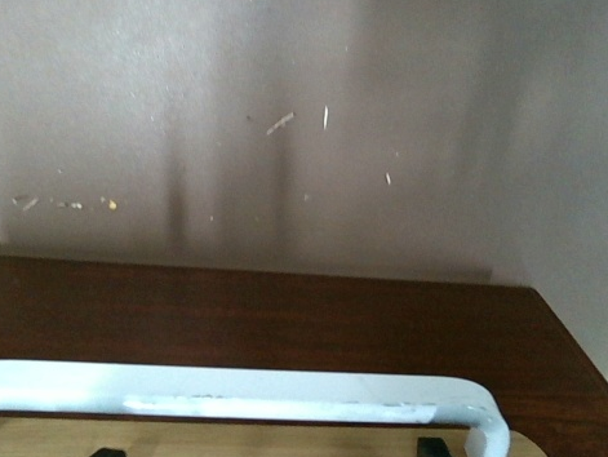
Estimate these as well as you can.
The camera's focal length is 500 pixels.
Which lies at the greater depth: the spot at (247, 244) or the spot at (17, 297)?
spot at (247, 244)
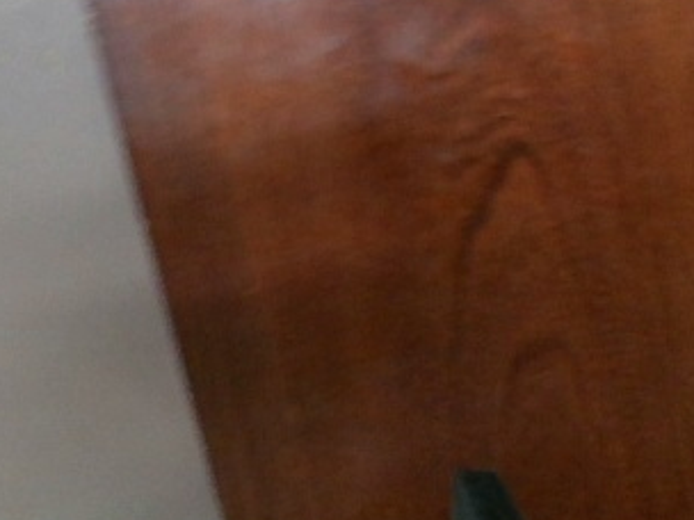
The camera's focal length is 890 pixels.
Which lies at the greater depth: the spot at (553, 386) or the spot at (211, 122)?
spot at (553, 386)
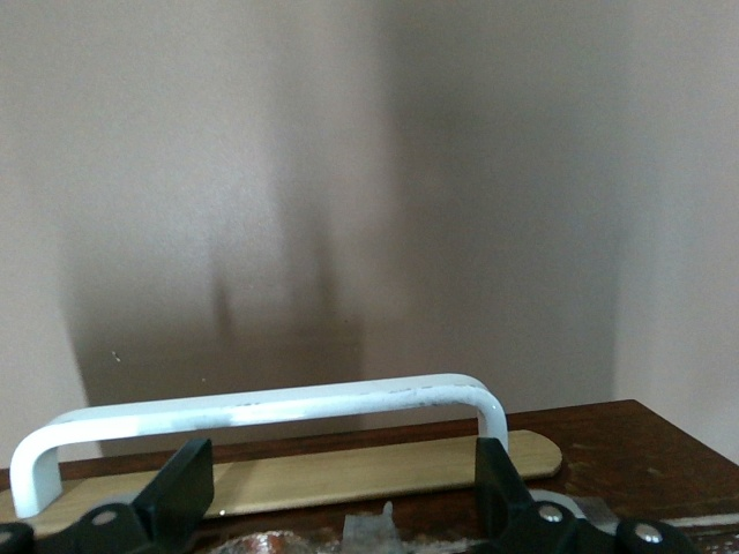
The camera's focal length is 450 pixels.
Which lies at the greater depth: the spot at (686, 207) or the spot at (338, 411)?
spot at (686, 207)
